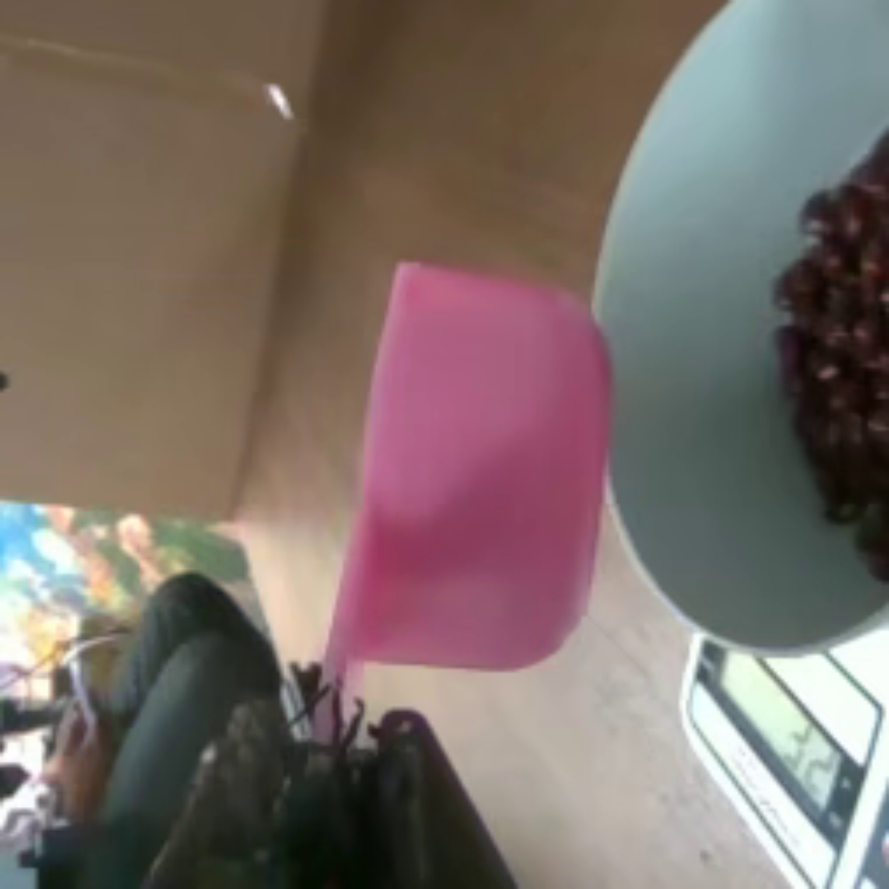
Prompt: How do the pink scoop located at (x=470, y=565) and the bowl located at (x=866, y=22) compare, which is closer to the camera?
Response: The pink scoop.

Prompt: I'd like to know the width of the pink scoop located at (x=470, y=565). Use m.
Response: 0.024 metres.

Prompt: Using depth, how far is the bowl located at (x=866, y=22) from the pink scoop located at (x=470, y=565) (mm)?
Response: 150 millimetres.

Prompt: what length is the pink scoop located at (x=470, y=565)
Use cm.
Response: 3.9 centimetres.

